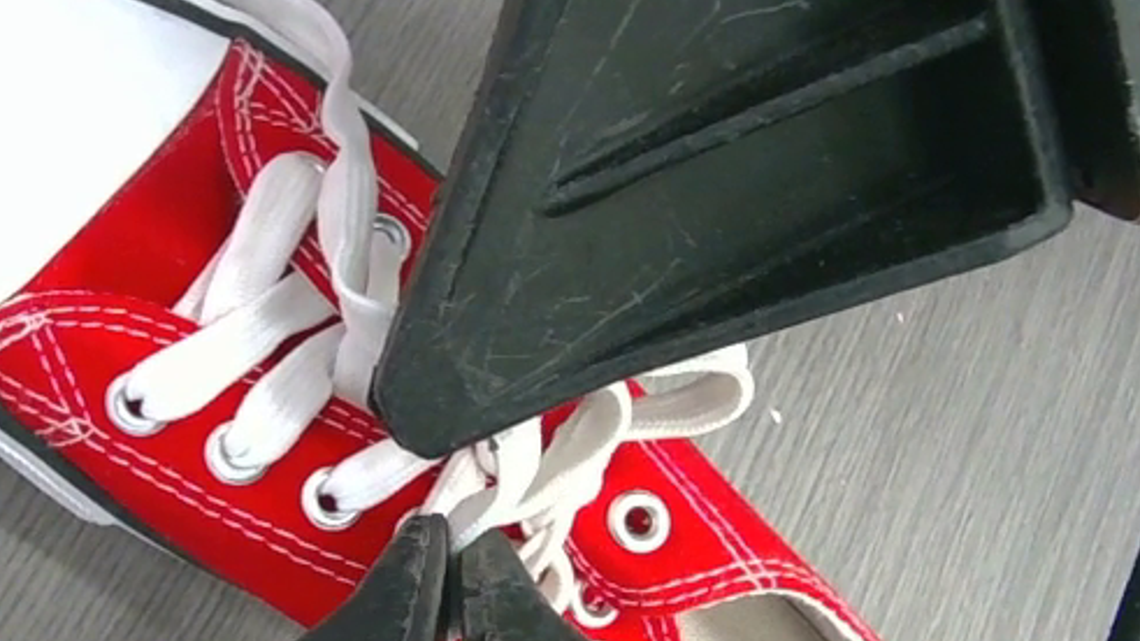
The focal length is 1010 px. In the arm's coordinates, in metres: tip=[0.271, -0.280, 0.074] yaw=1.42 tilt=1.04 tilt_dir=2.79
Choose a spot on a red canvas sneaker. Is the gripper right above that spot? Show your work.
Red canvas sneaker: at (114, 196)
Going straight down, the gripper lands at: (350, 545)
Offset right in the image ≈ -0.048 m
Offset up in the image ≈ 0.052 m
Image right, in the arm's axes = (cos(yaw), sin(yaw)) = (cos(1.42), sin(1.42)) = (0.150, 0.989)
Image up, in the arm's axes = (-sin(yaw), cos(yaw)) = (-0.989, 0.150)
Move = offset right × image right + offset up × image up = -0.048 × (0.150, 0.989) + 0.052 × (-0.989, 0.150) = (-0.059, -0.040) m
Target = tip + move = (0.271, -0.280) + (-0.059, -0.040) = (0.212, -0.320) m
Length of the move = √((-0.059)² + (-0.040)²) = 0.071 m
Lined up (within 0.02 m)? 0.071 ≥ 0.02, so no
